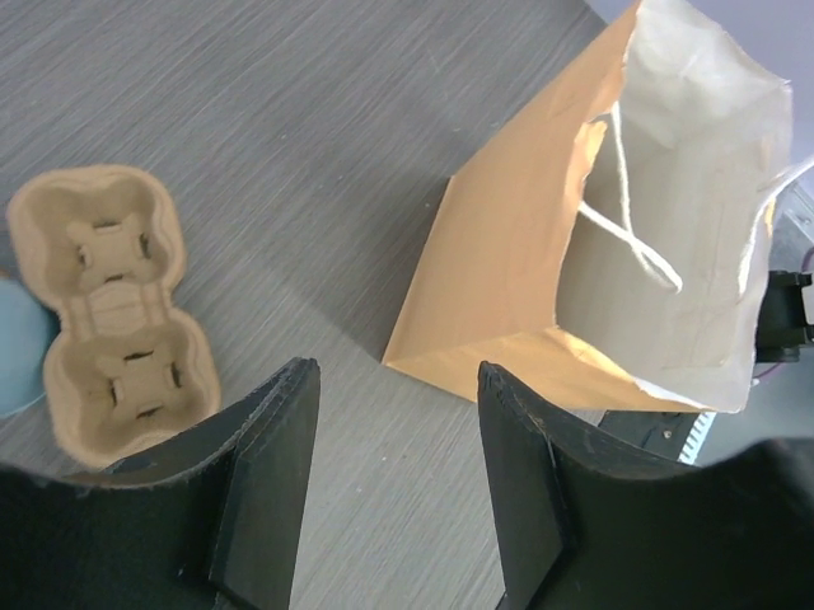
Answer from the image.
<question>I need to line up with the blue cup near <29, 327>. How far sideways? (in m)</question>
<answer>Left by 0.241 m</answer>
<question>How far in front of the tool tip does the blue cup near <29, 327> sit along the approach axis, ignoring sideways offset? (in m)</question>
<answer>Approx. 0.116 m</answer>
